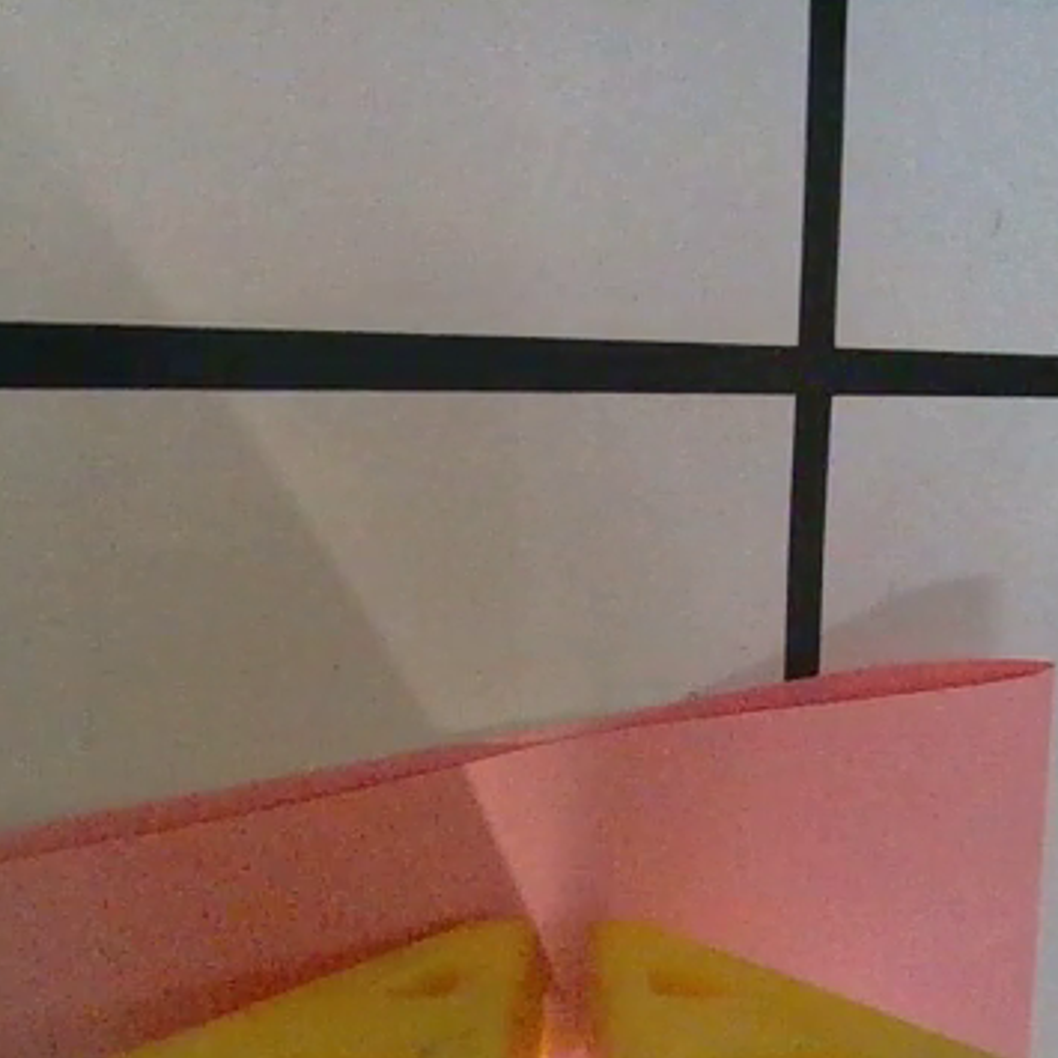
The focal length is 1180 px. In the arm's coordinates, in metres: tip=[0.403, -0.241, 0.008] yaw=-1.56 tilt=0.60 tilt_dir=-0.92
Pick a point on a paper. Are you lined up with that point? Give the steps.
Paper: pixel (806, 812)
Spot straight below the gripper: (548, 975)
Offset right in the image ≈ 0.024 m
Offset up in the image ≈ 0.010 m
Image right, in the arm's axes = (cos(yaw), sin(yaw)) = (cos(-1.56), sin(-1.56)) = (0.011, -1.000)
Image up, in the arm's axes = (-sin(yaw), cos(yaw)) = (1.000, 0.011)
Move = offset right · image right + offset up · image up = 0.024 · (0.011, -1.000) + 0.010 · (1.000, 0.011) = (0.010, -0.024) m
Target = tip + move = (0.403, -0.241) + (0.010, -0.024) = (0.413, -0.265) m
Length of the move = √(0.010² + (-0.024)²) = 0.026 m
Lined up (within 0.02 m)? 0.026 ≥ 0.02, so no
